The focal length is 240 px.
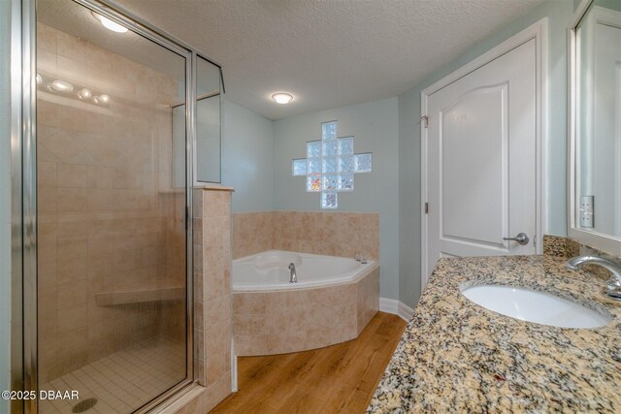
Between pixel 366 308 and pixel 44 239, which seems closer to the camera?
pixel 44 239

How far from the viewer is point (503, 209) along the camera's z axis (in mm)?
1535

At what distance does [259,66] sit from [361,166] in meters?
1.47

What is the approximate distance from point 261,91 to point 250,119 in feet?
1.97

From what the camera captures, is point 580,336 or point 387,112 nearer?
point 580,336

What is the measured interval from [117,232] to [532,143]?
239 centimetres

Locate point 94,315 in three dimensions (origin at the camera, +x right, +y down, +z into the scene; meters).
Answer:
(-1.15, 0.58, 1.29)

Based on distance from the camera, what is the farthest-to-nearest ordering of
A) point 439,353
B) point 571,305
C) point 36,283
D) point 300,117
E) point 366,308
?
point 300,117
point 366,308
point 36,283
point 571,305
point 439,353

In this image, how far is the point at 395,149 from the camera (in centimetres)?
259

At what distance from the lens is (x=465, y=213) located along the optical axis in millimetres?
1774

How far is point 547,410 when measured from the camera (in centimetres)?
31

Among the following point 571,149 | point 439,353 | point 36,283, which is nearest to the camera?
point 439,353

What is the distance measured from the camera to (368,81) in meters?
2.23

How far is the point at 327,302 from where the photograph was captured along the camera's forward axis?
2018mm

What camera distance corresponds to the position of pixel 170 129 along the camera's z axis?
150 centimetres

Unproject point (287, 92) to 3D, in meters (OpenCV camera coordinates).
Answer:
(-0.23, -1.16, 2.44)

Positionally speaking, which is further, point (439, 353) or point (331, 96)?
point (331, 96)

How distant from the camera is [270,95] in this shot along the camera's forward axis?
99.2 inches

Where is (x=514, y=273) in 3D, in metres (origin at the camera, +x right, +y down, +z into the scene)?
(0.77, 0.25, 0.90)

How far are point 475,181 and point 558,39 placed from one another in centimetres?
84

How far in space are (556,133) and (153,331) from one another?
2482 millimetres

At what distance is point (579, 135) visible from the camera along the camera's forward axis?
3.83 feet

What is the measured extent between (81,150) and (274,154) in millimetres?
2270
